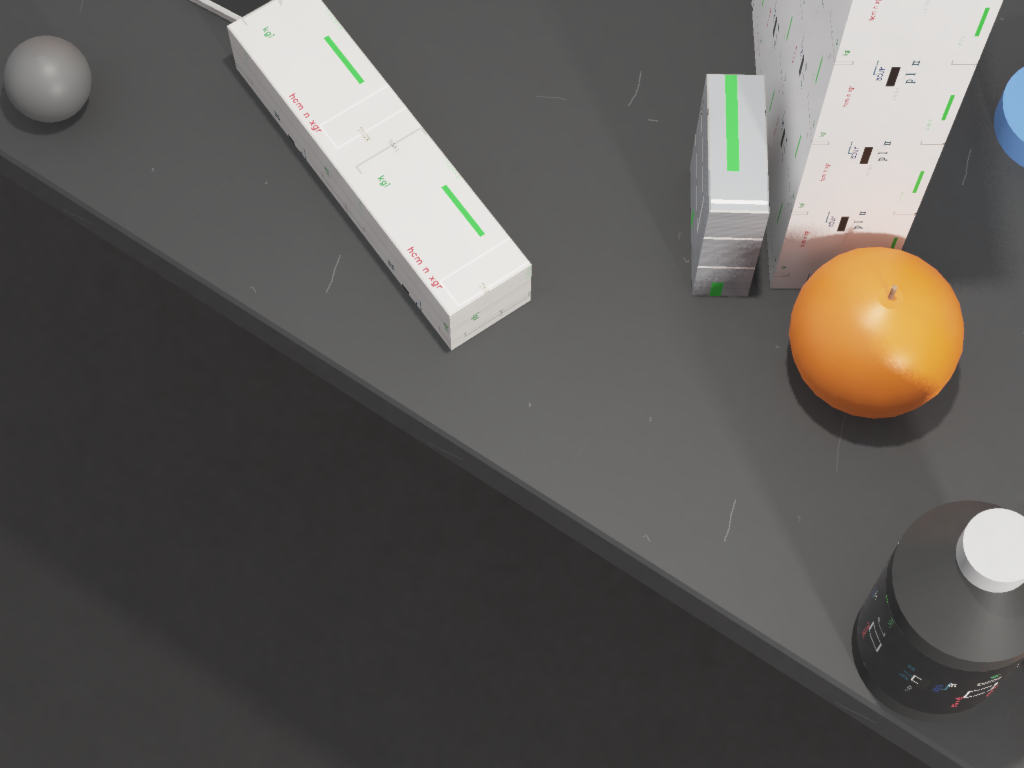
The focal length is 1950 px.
Question: Now determine: the bottle near (945,613) or the ball near (47,78), which is farther from the camera?
Answer: the ball

Question: i need the depth for the box near (729,185)
Answer: 34.6in

Question: Of the spot at pixel (298,321) and the spot at pixel (350,443), which has the smaller depth?
Answer: the spot at pixel (298,321)

Question: The spot at pixel (992,534) and the spot at pixel (756,115): which one is nearer to the camera?
Answer: the spot at pixel (992,534)

